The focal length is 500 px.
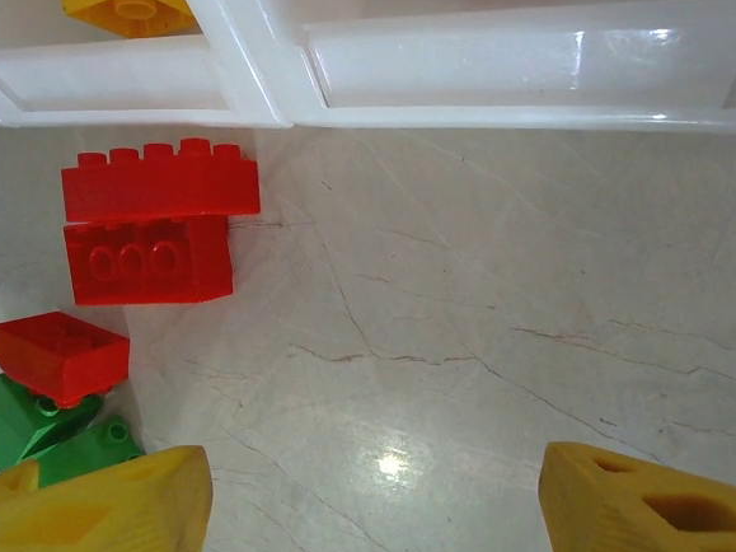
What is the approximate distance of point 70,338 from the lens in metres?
0.210

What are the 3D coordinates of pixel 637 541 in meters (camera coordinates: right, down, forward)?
(0.034, 0.033, 0.062)

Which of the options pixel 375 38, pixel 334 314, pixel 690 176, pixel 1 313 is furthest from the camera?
pixel 1 313

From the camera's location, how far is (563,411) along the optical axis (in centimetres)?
15.2

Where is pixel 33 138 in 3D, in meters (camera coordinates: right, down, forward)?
(-0.152, -0.063, 0.226)

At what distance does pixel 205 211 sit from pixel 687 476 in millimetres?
140

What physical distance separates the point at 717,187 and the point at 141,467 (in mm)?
148

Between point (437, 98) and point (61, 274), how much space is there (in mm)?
199

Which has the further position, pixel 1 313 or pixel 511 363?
pixel 1 313

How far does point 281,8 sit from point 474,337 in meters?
0.107

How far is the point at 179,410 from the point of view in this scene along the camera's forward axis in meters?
0.214

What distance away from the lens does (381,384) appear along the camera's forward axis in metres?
0.175

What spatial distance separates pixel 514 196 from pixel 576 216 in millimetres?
19

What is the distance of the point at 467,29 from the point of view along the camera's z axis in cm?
10.4

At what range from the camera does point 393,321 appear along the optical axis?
170 mm

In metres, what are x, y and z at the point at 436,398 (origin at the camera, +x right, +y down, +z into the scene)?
(0.023, 0.041, 0.167)

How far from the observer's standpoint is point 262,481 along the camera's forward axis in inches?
7.92

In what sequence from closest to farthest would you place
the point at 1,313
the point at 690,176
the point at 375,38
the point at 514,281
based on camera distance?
the point at 375,38 → the point at 690,176 → the point at 514,281 → the point at 1,313

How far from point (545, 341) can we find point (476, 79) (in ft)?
0.265

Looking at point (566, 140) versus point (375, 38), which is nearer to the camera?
point (375, 38)

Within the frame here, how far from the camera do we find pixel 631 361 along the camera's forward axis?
0.468ft

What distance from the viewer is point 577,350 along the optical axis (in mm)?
148

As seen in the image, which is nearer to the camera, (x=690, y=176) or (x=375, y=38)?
(x=375, y=38)
